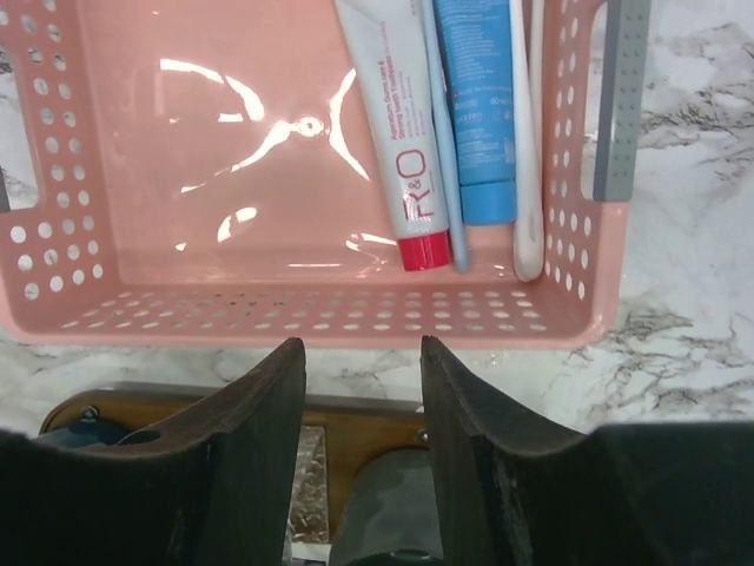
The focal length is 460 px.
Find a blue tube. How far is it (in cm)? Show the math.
Location: (475, 26)
Opposite edges: (452, 113), (513, 108)
Apparent size = sqrt((513 - 452)^2 + (113 - 108)^2) = 61 px
Real size ≈ 3.1 cm
Distance = focal length * real size / apparent size = 460 * 3.1 / 61 = 23.4 cm
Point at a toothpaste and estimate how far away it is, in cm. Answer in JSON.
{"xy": [383, 30], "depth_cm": 24.0}
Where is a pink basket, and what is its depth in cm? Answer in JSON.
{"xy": [210, 212], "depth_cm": 28.8}
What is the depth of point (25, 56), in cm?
23.2
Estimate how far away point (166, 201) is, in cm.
28.8
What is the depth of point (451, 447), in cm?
8.4
